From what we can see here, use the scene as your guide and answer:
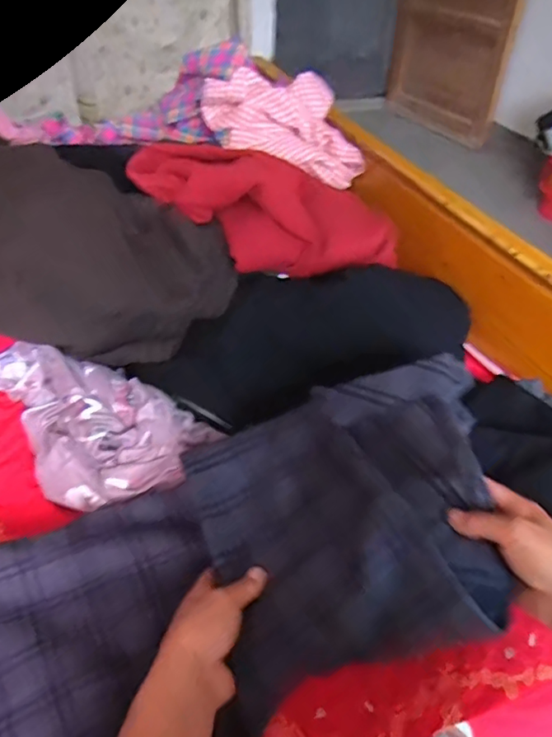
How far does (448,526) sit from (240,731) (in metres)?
0.225

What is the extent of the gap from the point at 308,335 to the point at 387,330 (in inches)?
3.91

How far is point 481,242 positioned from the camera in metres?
0.704

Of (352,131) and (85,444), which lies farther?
(352,131)

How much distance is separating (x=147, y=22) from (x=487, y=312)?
7.109 feet

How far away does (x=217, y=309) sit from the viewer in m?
0.716

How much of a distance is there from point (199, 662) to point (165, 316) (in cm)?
42.5

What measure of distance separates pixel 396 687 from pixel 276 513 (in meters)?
0.176

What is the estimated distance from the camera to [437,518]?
459 millimetres

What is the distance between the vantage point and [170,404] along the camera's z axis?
0.638m

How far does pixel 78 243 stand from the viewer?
0.691 m

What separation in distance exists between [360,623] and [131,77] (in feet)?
8.465

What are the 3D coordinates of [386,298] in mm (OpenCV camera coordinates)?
(135, -86, 678)

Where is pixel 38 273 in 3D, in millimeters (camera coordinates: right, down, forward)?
(-291, -116, 681)

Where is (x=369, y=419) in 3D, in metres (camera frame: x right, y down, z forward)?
(0.095, 0.051, 0.563)

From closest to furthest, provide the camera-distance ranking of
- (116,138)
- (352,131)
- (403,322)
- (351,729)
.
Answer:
1. (351,729)
2. (403,322)
3. (352,131)
4. (116,138)

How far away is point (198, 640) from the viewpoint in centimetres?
40.2

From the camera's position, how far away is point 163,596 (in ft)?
1.637

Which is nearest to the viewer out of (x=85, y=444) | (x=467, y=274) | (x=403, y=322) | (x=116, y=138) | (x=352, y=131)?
(x=85, y=444)

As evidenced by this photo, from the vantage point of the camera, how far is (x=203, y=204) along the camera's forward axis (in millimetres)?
728

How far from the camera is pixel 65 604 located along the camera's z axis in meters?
0.485

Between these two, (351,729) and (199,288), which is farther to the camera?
(199,288)

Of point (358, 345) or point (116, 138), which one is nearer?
point (358, 345)
